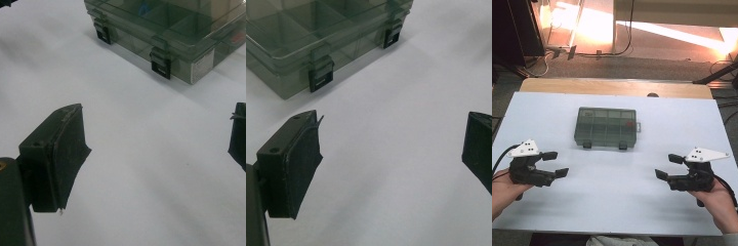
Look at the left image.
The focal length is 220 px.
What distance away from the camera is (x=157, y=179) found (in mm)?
182

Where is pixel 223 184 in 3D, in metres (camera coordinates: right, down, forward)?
(0.078, 0.048, 0.165)

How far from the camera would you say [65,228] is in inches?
6.93

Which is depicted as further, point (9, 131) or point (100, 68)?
point (100, 68)

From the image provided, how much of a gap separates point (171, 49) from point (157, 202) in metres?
0.146

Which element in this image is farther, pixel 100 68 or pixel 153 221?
pixel 100 68

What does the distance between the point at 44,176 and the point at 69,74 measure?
243mm

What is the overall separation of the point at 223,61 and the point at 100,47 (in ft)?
0.554

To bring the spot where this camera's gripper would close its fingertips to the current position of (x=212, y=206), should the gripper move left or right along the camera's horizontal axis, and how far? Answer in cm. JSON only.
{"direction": "right", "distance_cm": 4.7}

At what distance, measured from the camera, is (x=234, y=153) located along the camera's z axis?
98mm

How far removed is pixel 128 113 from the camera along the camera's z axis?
9.17 inches

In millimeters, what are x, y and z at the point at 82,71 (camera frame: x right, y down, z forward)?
(-52, -68, 296)

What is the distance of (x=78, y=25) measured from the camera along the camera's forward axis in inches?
14.91

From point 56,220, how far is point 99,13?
247 mm

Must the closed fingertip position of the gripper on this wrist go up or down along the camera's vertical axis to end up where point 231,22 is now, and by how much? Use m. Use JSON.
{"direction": "up", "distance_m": 0.107}

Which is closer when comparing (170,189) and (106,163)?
(170,189)

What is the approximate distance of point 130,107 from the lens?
0.780 ft

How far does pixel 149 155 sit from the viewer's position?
0.646 ft

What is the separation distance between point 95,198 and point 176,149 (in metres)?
0.080

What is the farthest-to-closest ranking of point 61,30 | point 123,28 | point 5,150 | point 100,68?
point 61,30, point 100,68, point 123,28, point 5,150

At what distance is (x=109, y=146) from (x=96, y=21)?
183 millimetres

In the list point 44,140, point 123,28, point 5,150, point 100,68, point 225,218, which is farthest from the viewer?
point 100,68

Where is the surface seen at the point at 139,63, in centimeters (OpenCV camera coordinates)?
(2.2, -7.4, 27.9)

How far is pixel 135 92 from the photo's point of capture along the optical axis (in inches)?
9.80

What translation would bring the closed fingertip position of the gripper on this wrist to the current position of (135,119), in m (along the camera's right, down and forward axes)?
(-0.005, -0.010, 0.114)

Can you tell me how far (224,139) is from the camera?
18.8 centimetres

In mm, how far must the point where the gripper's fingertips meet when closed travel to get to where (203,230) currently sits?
87
